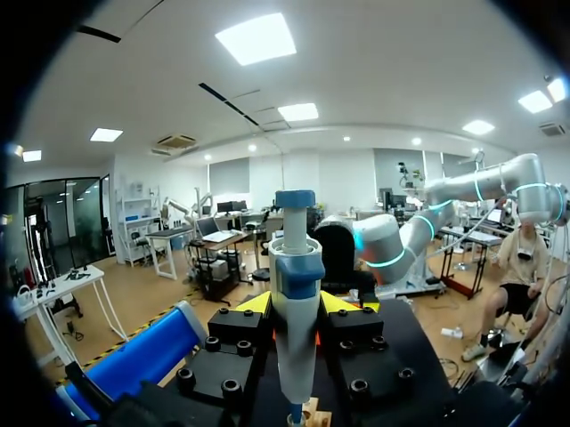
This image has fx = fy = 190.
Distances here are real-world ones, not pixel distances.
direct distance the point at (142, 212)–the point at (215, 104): 3.36 meters
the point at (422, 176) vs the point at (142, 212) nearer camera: The point at (422, 176)
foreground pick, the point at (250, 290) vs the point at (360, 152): The point at (250, 290)
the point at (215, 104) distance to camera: 2.18 meters
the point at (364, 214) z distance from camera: 4.85 meters
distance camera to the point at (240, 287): 2.41 meters
